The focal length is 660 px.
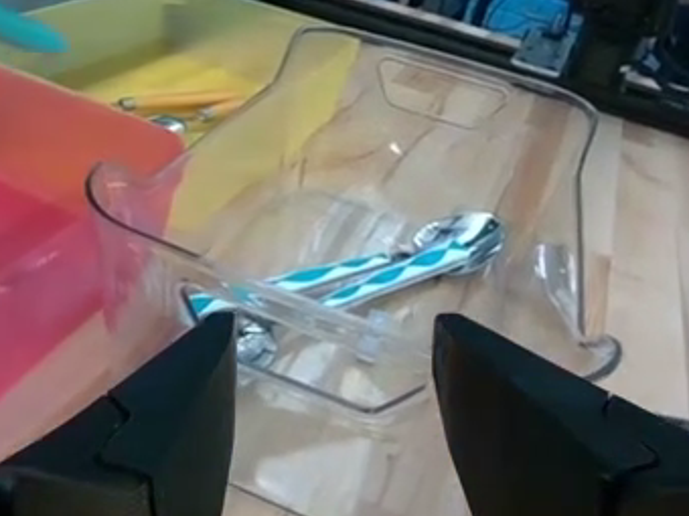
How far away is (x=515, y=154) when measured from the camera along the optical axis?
0.55m

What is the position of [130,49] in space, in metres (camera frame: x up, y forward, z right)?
(0.172, 0.520, -0.177)

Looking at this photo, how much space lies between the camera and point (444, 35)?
761mm

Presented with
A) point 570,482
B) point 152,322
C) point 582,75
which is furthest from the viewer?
point 582,75

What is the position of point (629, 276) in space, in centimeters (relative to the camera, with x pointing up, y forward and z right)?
(-1.1, 43.2, 17.7)

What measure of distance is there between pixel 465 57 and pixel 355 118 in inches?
9.29

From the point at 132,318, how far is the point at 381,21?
23.99 inches

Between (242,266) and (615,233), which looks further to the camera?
(615,233)

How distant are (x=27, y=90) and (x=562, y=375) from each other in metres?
0.33

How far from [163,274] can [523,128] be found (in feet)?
1.51

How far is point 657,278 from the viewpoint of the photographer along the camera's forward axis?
43.7 cm

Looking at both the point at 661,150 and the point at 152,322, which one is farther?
the point at 661,150

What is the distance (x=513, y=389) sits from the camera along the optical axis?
0.08 m

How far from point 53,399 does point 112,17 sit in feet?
1.13

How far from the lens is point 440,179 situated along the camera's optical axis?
48.4 cm

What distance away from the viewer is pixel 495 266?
407 mm

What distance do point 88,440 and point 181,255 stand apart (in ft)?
0.43

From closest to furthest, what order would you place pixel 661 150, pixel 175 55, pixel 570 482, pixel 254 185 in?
pixel 570 482 → pixel 254 185 → pixel 175 55 → pixel 661 150

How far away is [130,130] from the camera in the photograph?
0.32m

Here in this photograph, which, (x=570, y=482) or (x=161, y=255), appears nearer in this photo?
(x=570, y=482)

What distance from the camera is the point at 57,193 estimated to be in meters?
0.35

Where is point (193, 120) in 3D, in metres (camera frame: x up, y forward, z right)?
(0.102, 0.472, -0.112)

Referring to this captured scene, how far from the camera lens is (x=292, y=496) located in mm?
246
